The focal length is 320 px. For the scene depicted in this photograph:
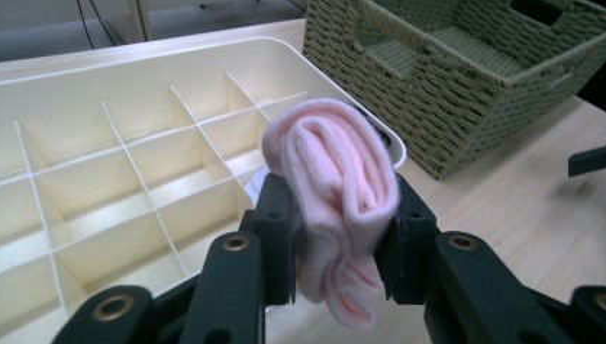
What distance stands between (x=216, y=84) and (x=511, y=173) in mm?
340

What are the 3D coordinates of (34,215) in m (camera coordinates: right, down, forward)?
(-0.191, 0.031, 0.221)

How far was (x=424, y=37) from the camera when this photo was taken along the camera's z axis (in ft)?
0.93

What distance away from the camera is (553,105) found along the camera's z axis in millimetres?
453

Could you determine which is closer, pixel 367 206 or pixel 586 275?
pixel 367 206

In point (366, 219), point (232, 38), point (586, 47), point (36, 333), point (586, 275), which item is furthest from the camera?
point (232, 38)

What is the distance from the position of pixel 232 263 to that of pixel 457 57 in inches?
10.88

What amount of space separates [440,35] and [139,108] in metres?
0.54

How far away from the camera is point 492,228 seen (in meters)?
0.30

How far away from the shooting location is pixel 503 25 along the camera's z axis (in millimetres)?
555

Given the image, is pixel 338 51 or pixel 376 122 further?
pixel 338 51

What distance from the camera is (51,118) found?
9.61 inches

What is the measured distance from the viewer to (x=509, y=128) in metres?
0.36

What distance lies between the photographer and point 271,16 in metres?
2.16

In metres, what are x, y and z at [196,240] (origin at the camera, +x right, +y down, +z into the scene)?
(-0.082, 0.052, 0.240)

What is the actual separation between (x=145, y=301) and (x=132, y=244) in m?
0.18

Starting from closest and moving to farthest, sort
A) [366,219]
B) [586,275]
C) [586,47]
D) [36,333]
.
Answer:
1. [366,219]
2. [36,333]
3. [586,275]
4. [586,47]

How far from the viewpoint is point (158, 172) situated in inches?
10.44

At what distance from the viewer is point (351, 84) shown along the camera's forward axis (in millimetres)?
383

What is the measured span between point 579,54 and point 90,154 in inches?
19.20

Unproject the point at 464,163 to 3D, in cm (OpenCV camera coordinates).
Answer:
(17.3, -0.9, 33.6)

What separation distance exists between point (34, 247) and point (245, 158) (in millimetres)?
172

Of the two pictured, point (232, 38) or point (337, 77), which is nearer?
point (337, 77)
